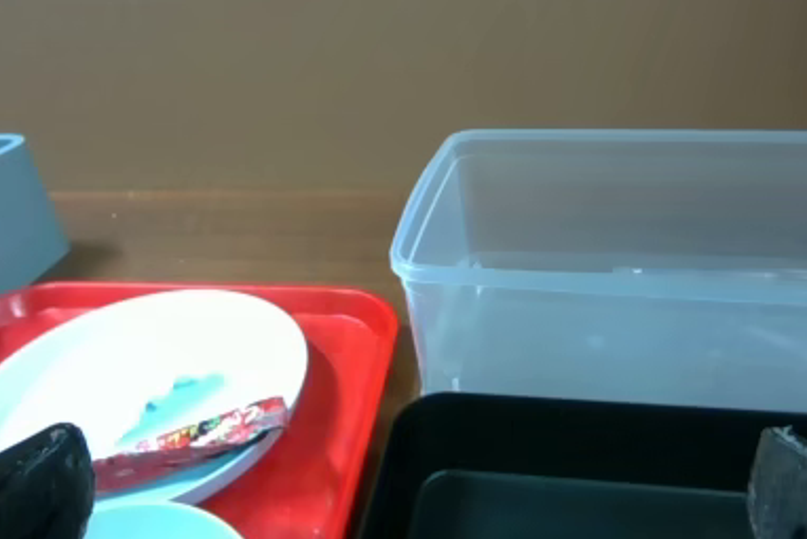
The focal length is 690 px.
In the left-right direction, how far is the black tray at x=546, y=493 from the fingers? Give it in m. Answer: right: 0.057 meters
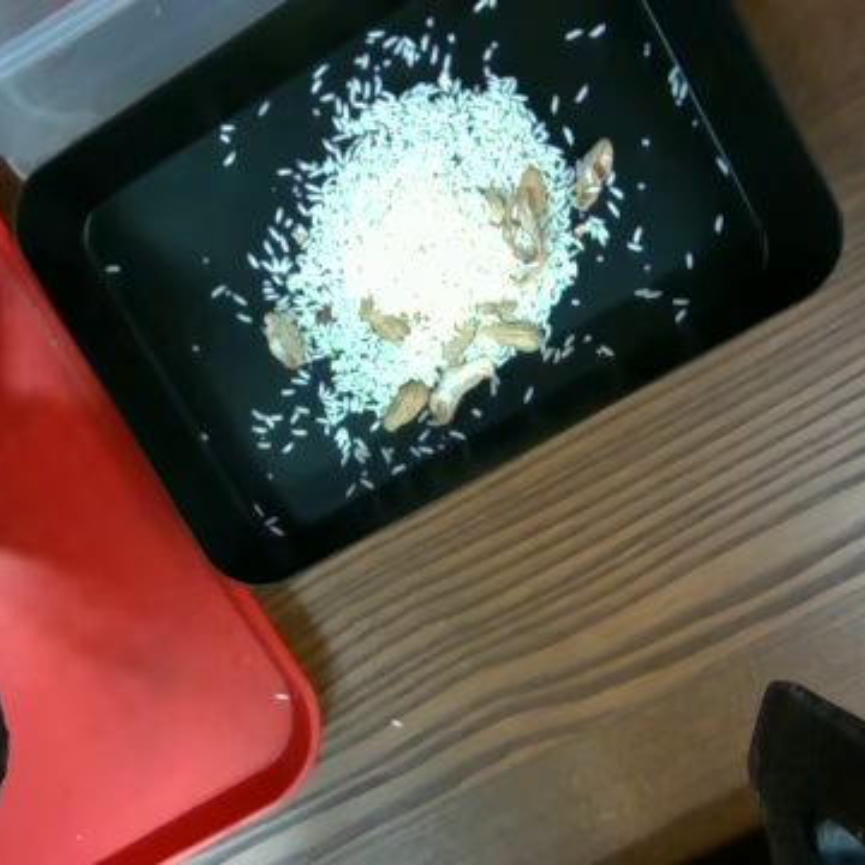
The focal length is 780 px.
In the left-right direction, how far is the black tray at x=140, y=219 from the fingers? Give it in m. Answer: left: 0.103 meters
